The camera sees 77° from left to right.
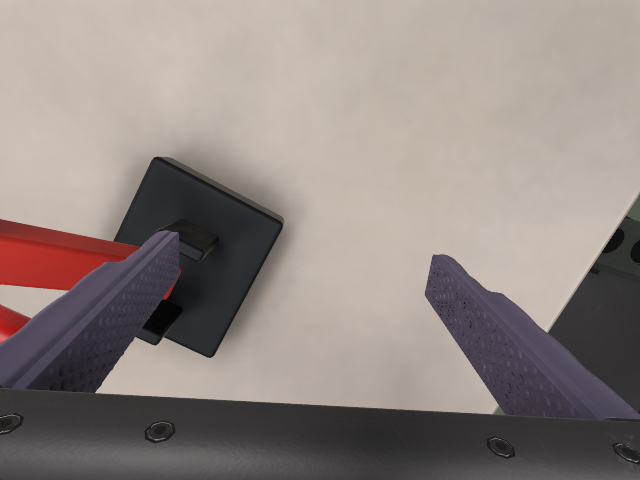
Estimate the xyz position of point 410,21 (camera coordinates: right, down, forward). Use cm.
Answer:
(7.9, -19.1, 35.1)

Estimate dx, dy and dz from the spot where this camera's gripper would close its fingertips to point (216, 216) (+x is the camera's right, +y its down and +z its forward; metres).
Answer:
(-0.079, -0.032, 0.125)

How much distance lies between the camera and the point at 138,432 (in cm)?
6.5

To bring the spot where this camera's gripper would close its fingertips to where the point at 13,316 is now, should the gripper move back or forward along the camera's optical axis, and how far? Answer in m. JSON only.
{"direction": "back", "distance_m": 0.074}

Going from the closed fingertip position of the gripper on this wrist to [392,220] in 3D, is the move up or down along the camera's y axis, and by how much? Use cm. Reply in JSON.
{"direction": "up", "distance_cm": 3.2}

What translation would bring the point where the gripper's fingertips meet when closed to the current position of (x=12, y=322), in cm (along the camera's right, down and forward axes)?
(-9.4, 1.4, -7.6)

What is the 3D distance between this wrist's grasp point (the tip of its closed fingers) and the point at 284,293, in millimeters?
188

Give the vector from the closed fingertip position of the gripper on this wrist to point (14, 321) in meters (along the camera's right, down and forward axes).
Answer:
(-0.094, 0.014, -0.075)

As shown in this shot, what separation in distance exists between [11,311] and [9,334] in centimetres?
1.1

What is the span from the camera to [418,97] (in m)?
0.36

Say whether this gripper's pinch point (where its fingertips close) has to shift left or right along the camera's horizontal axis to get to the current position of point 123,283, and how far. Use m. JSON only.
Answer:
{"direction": "left", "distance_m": 0.062}

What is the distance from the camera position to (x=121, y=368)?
394 mm

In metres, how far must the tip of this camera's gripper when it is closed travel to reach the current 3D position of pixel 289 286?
0.18

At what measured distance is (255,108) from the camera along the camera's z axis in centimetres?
35.7

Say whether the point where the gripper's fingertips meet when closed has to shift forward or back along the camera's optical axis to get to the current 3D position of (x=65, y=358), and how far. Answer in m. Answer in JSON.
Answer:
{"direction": "back", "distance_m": 0.106}

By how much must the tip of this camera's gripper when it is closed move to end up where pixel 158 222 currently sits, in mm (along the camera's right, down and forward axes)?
(-127, -27, 123)

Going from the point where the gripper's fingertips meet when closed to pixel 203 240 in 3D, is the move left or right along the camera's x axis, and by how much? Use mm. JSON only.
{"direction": "left", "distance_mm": 81}

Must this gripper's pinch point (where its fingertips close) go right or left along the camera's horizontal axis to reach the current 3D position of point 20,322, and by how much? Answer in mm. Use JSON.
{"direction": "left", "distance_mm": 93}
